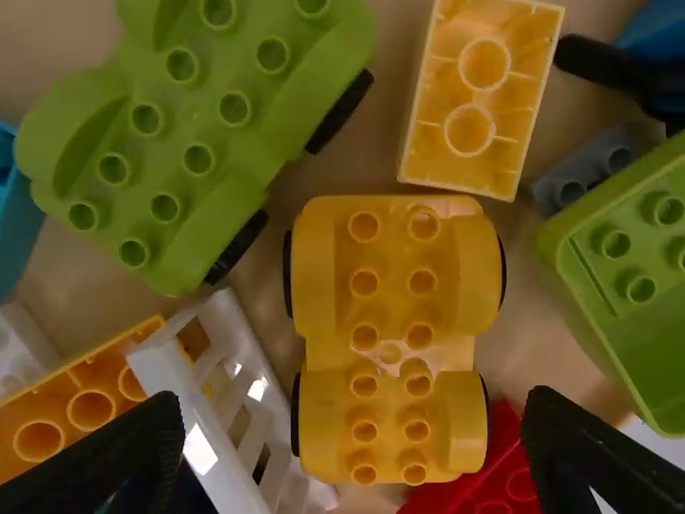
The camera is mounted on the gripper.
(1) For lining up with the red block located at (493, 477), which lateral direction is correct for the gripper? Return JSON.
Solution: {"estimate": "right"}
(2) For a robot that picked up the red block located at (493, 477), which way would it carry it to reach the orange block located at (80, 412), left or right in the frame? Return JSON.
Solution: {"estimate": "left"}
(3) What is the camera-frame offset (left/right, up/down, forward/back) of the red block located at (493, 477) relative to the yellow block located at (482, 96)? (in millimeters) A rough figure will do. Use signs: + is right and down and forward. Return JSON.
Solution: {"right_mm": 13, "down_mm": 117, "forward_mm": 27}
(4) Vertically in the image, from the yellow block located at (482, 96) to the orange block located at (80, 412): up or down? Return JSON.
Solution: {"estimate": "down"}
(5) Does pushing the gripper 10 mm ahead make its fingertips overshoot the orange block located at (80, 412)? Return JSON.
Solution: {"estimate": false}
